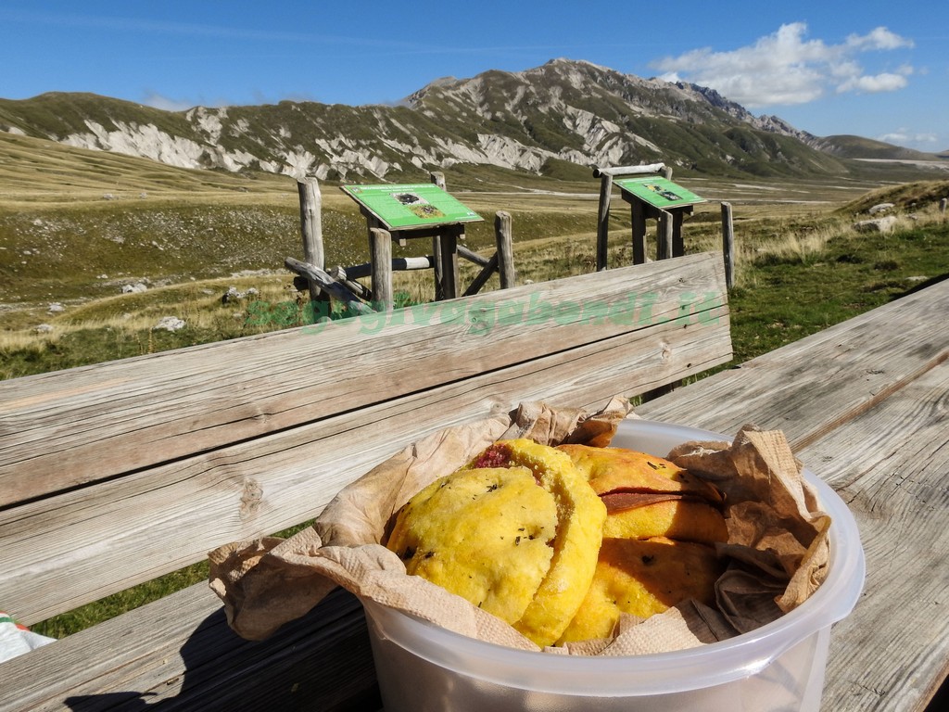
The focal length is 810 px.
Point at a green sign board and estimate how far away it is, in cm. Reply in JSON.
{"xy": [411, 205], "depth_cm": 496.5}
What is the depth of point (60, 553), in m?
1.582
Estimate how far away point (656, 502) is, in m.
1.262
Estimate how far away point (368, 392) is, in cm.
183.9
